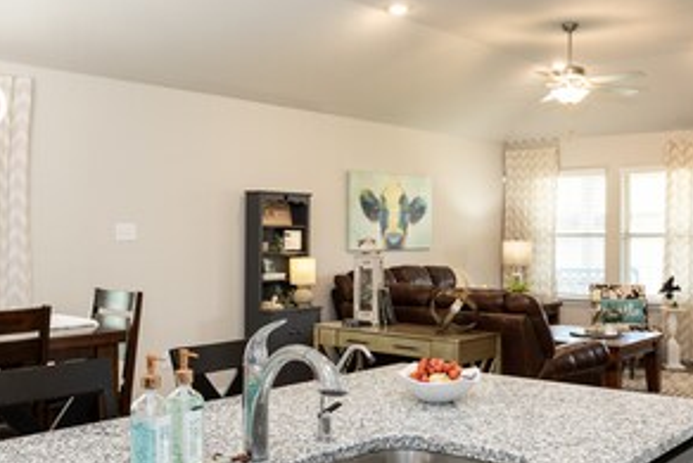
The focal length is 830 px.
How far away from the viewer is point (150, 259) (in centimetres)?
612

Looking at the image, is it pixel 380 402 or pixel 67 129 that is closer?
pixel 380 402

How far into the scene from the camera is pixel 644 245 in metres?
9.35

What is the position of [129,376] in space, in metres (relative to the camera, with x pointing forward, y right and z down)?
(3.90, -1.04, 0.69)

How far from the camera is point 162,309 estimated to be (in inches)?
244

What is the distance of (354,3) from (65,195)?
2.42m

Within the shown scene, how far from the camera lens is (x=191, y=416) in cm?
151

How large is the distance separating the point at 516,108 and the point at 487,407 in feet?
24.4

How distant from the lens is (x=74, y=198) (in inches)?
221

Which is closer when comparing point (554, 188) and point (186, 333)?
point (186, 333)

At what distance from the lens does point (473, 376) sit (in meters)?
2.34

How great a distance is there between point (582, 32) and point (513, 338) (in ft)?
8.63

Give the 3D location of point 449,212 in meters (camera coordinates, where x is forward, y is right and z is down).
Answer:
(9.45, 1.15, -0.21)

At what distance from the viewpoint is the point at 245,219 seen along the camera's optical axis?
22.5 ft

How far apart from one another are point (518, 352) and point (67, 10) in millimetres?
3772

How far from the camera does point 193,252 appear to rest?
645 cm

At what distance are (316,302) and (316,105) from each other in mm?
1798

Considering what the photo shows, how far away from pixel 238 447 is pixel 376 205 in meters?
6.58

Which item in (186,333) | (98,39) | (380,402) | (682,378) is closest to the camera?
(380,402)

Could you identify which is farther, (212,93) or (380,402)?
(212,93)

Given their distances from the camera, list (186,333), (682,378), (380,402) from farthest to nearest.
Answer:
(682,378)
(186,333)
(380,402)

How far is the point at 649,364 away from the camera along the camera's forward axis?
253 inches

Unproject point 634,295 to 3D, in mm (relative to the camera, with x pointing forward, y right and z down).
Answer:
(8146, 2753, 623)
